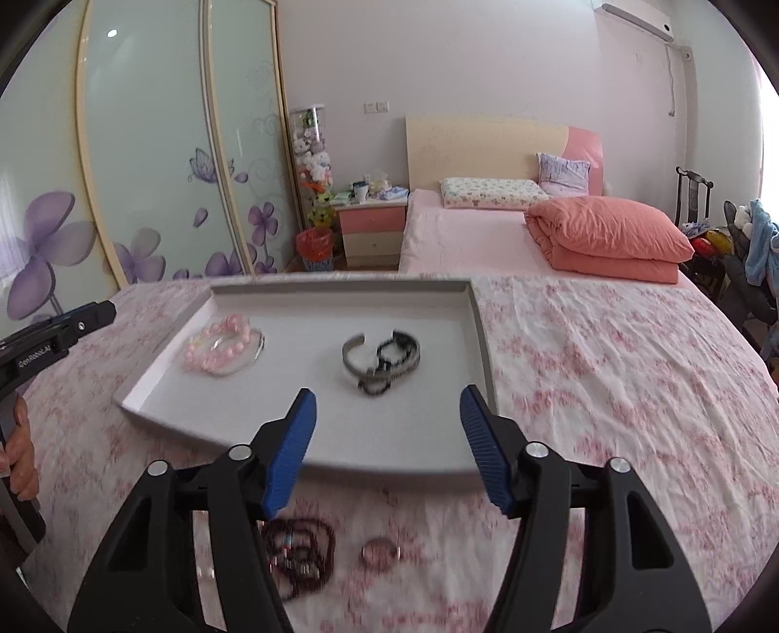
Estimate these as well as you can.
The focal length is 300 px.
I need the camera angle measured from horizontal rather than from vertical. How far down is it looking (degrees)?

35 degrees

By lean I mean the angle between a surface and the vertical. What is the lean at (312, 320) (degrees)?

87 degrees

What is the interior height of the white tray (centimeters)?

2.7 centimeters

